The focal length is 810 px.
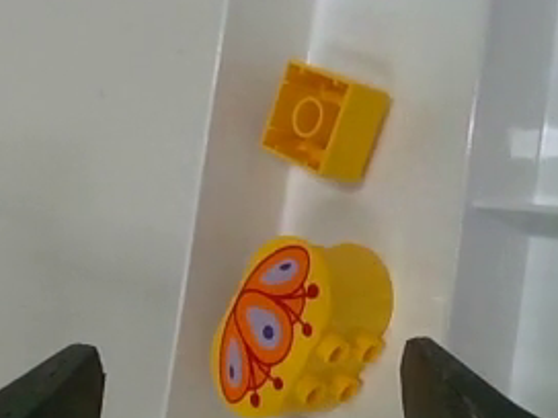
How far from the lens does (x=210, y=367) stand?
0.28 meters

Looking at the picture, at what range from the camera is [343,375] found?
0.26 meters

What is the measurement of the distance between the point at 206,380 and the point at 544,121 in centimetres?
14.2

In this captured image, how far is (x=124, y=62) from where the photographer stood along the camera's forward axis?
391mm

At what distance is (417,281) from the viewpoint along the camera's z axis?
0.838ft

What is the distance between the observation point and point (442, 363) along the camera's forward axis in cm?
12.6

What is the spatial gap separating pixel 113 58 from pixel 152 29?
0.03m

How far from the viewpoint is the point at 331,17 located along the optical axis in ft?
0.96

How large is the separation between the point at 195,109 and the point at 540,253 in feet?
0.57

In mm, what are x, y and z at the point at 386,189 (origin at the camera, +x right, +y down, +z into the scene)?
(35, -6, 268)

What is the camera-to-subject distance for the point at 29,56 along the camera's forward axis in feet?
1.51

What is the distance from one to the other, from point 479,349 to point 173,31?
0.709 feet

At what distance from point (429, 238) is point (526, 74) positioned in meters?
0.06

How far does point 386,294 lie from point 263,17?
0.10 metres

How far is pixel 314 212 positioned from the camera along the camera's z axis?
0.29 meters

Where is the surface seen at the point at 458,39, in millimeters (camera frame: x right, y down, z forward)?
(56, -52, 254)

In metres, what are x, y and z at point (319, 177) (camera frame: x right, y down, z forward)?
(0.014, -0.011, 0.290)

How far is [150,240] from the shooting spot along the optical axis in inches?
14.26
